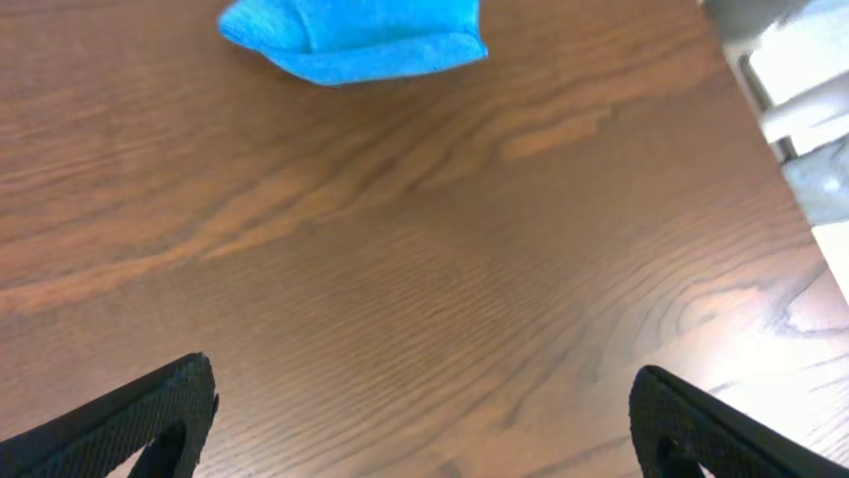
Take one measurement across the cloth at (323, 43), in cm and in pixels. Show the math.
Actual span ≈ 17.9 cm
Edges: (235, 43), (482, 43)
Span in the image = 482 - 235 = 247 px
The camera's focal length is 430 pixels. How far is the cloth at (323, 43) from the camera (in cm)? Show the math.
Distance from the camera = focal length * actual span / span in the image = 430 * 17.9 / 247 = 31.2 cm
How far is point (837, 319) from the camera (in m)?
0.380
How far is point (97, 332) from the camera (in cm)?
25.3
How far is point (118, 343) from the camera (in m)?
0.254
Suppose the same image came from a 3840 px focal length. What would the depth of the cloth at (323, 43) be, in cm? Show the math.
Distance from the camera = focal length * actual span / span in the image = 3840 * 17.9 / 247 = 278.3 cm
